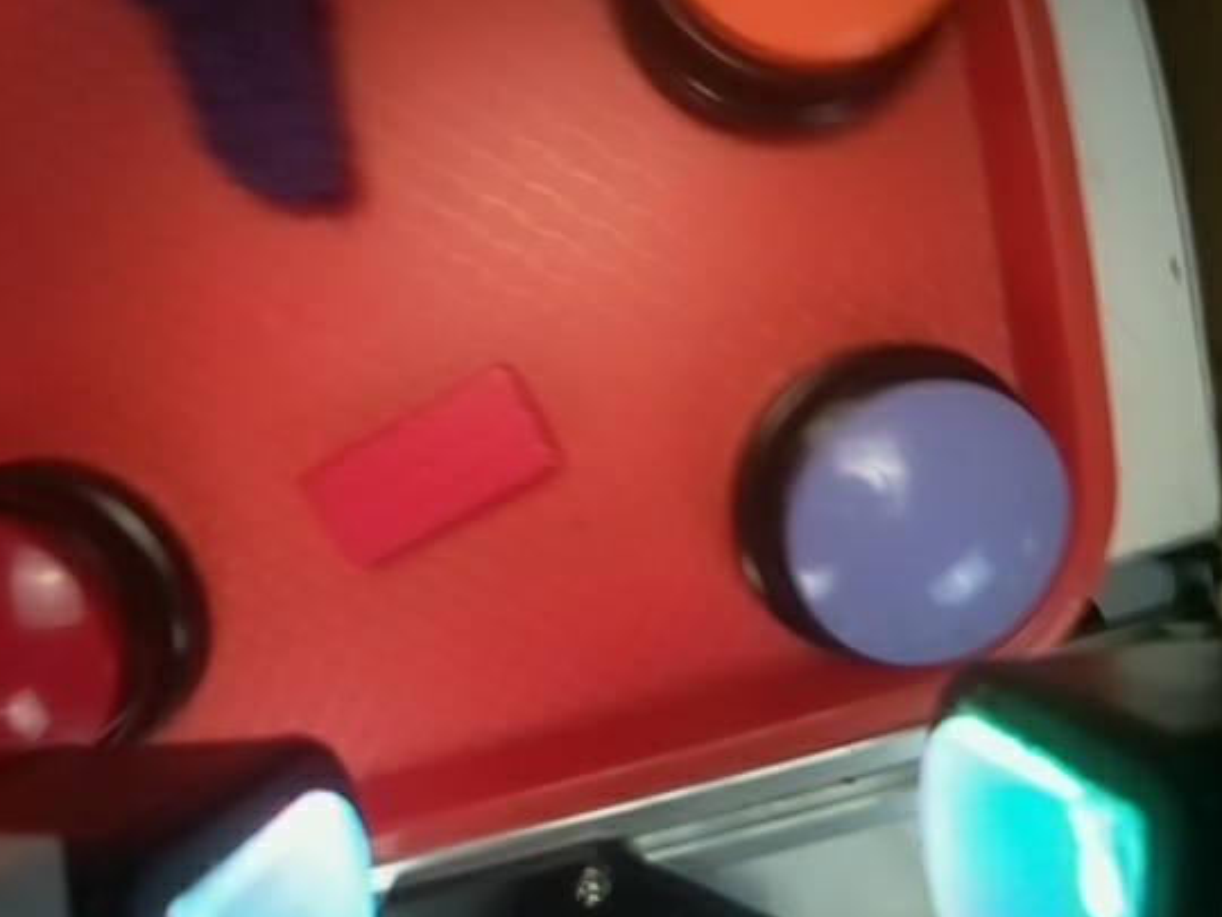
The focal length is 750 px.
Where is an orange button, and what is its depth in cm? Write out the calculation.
Position in the image: (802, 14)
Edge pixels: (693, 14), (937, 14)
Size in the image = 937 - 693 = 244 px
Real size ≈ 5.5 cm
Depth = focal length * real size / size in the image = 750 * 5.5 / 244 = 16.9 cm
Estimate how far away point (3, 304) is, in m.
0.191
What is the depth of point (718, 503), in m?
0.211
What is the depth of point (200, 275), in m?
0.193
